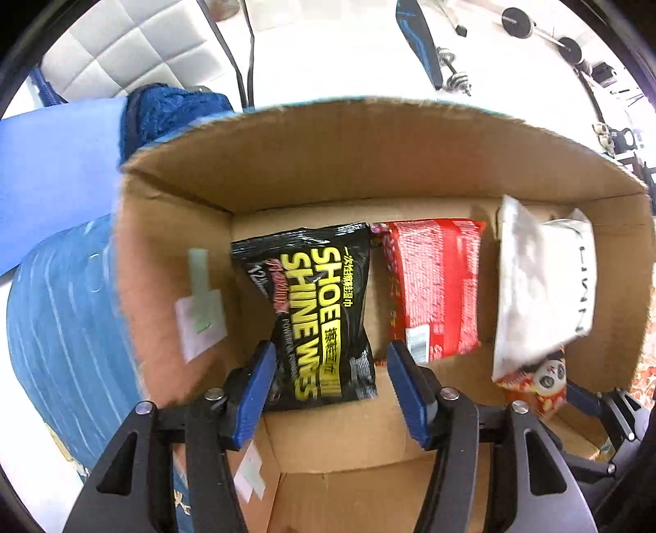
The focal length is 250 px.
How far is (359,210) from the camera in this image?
0.510 feet

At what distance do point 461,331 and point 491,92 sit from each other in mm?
1244

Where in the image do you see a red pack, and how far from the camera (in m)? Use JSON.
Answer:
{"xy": [438, 287], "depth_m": 0.129}

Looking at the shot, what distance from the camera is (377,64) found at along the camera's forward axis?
40.6cm

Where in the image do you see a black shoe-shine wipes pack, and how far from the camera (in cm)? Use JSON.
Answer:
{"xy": [315, 311], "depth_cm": 13.9}

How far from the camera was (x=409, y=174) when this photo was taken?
11.6 centimetres

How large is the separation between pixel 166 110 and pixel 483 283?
0.59m

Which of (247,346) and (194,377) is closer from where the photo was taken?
(194,377)

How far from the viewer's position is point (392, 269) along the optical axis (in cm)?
13.4

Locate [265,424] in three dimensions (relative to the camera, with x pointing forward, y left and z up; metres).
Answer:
(0.165, 0.051, -0.114)

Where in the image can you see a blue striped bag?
[61,327]

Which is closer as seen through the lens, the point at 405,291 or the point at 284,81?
the point at 405,291

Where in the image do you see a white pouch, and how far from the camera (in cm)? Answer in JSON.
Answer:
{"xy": [533, 287], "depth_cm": 11.5}

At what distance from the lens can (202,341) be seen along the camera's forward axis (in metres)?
0.11

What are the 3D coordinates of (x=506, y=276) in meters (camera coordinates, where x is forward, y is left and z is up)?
(0.126, -0.107, 0.000)

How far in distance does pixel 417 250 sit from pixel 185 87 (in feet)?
2.07

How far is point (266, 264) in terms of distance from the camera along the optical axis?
5.32 inches

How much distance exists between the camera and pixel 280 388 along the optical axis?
0.14 metres

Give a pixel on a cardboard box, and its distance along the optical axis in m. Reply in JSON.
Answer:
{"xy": [369, 164], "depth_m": 0.102}

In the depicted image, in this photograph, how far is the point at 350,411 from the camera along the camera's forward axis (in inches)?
6.55

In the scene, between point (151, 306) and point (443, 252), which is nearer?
point (151, 306)

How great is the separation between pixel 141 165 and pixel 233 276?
0.10 metres
